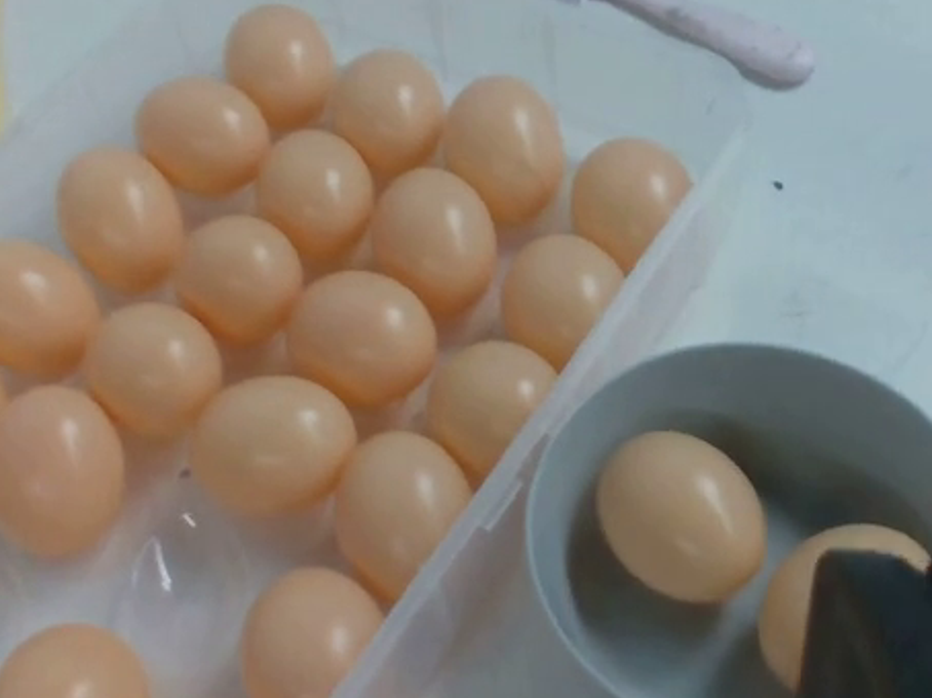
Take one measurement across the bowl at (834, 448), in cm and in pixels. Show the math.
Real span: about 11.7 cm
Opposite edges: (596, 679), (876, 381)
Span in pixels = sqrt((876 - 596)^2 + (679 - 381)^2) = 409 px
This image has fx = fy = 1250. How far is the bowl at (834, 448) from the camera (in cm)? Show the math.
Depth = focal length * real span / span in pixels = 1250 * 11.7 / 409 = 35.8 cm
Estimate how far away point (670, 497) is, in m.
0.347
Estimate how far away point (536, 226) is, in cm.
45.3
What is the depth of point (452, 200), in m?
0.425
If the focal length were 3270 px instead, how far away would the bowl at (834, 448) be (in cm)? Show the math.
Depth = focal length * real span / span in pixels = 3270 * 11.7 / 409 = 93.5 cm
